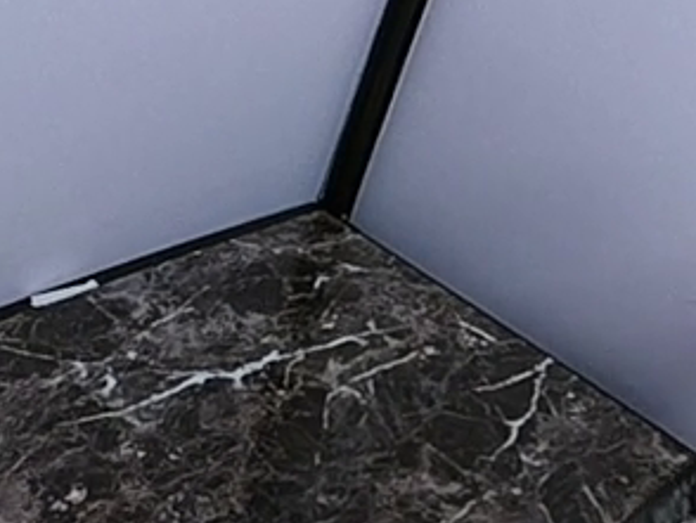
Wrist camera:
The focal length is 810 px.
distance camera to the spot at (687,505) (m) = 0.167
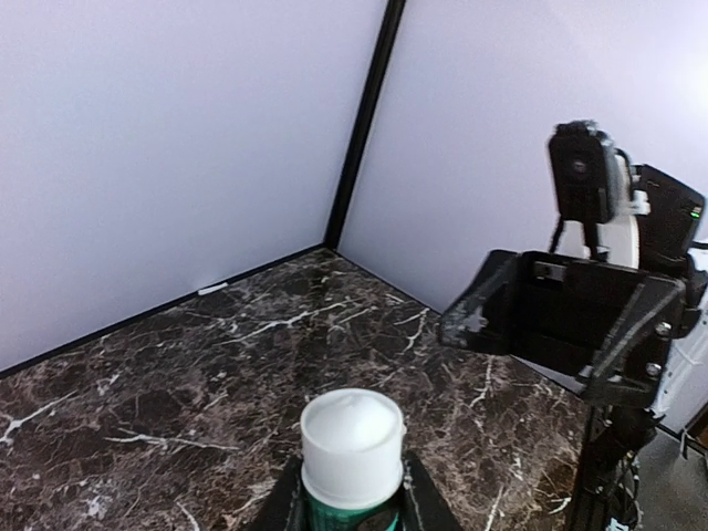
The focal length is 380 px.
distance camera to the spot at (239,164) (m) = 0.636
